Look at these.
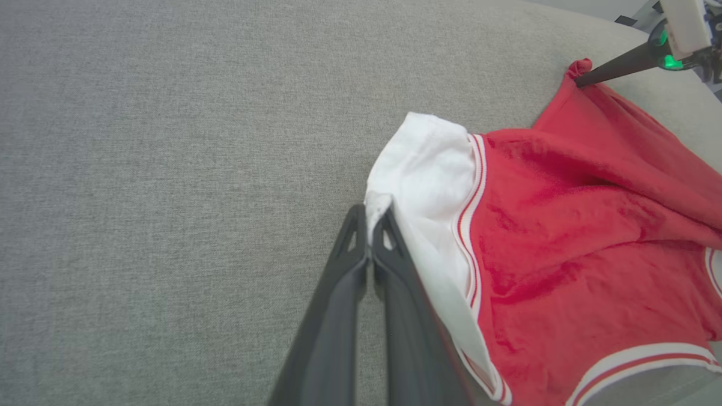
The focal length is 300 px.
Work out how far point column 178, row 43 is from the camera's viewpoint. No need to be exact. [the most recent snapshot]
Point column 178, row 43 sits about 209 mm away.
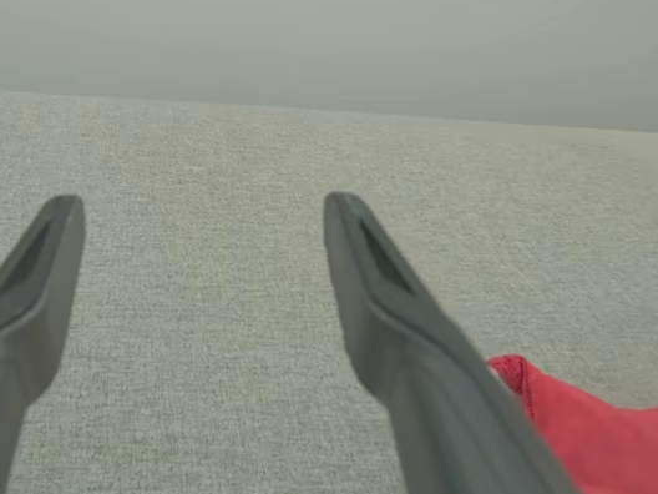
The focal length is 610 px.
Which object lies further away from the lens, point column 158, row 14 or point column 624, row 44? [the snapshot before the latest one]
Point column 624, row 44 is the farther one.
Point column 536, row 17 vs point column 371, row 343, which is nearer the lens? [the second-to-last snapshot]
Point column 371, row 343 is closer to the camera.
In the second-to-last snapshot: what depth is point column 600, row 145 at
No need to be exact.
It's 269 mm away.
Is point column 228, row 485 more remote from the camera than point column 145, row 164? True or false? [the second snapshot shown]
False
